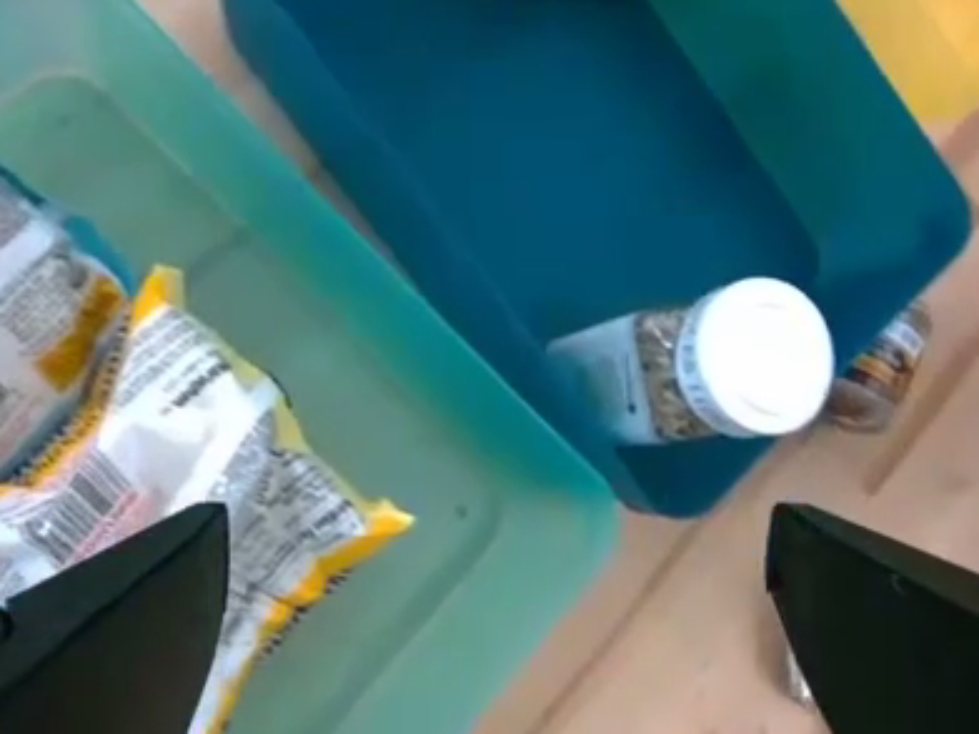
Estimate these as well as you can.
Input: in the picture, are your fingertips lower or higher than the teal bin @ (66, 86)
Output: The fingertips are lower in the picture.
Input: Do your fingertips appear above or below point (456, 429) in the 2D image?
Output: The fingertips appear below point (456, 429) in the 2D image.
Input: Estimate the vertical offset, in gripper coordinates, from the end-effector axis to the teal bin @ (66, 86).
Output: It's 60 millimeters up in the gripper's frame.
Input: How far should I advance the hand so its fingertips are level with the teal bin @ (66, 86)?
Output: About 204 millimeters along the axis.
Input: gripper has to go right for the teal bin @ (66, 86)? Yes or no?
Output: No
